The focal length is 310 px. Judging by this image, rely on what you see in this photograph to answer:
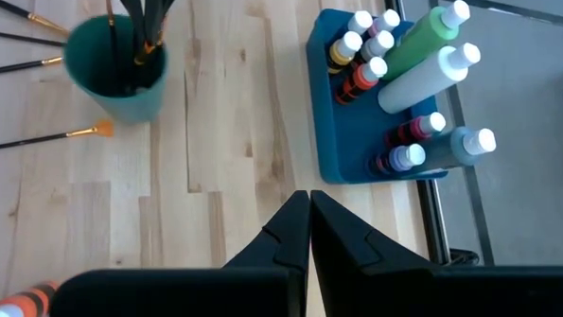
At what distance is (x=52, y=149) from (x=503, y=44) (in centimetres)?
249.1

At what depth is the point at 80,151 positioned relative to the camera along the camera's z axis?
36.3 centimetres

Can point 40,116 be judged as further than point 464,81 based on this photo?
No

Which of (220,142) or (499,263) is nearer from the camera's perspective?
(220,142)

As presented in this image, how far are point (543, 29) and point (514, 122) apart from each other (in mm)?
881

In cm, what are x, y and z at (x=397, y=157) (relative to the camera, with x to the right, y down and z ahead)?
(15.4, -0.1, 40.5)

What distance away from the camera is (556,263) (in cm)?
174.4

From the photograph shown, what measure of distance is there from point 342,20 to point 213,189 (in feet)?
1.001

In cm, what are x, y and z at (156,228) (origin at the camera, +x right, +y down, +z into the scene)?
(-15.0, 8.4, 37.2)

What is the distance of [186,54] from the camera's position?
0.427 metres

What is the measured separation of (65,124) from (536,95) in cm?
256.5

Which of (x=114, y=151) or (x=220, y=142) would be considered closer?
(x=114, y=151)

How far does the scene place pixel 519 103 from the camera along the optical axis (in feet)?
6.294

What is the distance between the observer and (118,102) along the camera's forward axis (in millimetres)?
282

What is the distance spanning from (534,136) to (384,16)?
2.072 metres

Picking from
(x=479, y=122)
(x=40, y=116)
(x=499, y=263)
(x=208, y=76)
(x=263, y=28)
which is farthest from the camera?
(x=479, y=122)

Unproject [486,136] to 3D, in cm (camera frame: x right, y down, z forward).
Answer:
(23.6, -2.5, 34.7)

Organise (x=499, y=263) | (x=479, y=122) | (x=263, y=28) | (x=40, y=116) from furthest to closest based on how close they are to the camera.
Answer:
1. (x=479, y=122)
2. (x=499, y=263)
3. (x=263, y=28)
4. (x=40, y=116)

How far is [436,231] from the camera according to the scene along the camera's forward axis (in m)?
0.481

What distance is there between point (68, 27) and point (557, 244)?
8.026ft

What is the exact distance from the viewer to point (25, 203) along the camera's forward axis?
1.104 feet

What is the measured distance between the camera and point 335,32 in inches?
18.01

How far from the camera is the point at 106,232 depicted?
1.165 ft
